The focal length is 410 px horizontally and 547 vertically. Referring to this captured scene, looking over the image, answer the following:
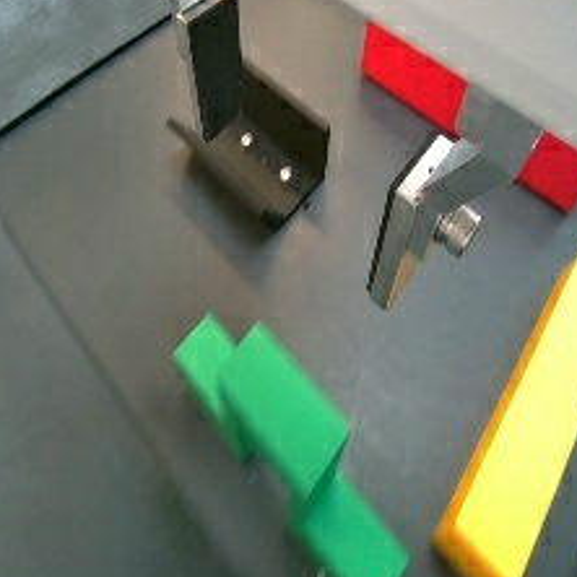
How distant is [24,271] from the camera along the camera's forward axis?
318 millimetres

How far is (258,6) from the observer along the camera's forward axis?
0.499 m

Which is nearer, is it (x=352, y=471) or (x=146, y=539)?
(x=146, y=539)

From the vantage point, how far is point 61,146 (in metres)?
0.393

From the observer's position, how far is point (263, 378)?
0.640 ft

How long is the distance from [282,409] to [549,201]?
1.068 feet

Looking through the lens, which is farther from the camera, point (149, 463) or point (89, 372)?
point (89, 372)

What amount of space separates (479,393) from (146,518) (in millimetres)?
236

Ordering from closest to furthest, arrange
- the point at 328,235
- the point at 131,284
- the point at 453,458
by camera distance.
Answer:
the point at 453,458 < the point at 131,284 < the point at 328,235

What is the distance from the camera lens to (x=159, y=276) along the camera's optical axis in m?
0.335

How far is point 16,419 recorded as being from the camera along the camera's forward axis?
0.753ft

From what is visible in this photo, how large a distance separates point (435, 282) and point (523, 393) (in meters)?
0.098

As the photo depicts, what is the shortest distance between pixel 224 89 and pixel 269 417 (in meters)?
0.110

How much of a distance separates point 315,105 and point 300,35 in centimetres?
9.7

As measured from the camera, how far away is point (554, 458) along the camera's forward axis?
24.8cm

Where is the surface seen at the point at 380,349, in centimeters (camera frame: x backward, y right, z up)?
(-31.4, 7.0, -3.5)

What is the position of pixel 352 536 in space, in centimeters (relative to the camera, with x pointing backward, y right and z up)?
(-21.9, 3.4, -9.9)

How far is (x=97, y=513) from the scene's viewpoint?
0.718 ft

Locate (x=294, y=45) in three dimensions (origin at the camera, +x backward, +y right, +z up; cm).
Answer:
(-46.7, 0.7, 21.3)

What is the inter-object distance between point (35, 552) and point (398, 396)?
0.232 metres

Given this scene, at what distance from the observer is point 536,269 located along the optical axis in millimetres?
348

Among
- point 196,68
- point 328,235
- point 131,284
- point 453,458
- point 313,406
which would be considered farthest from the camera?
point 328,235

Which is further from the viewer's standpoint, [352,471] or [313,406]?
[352,471]
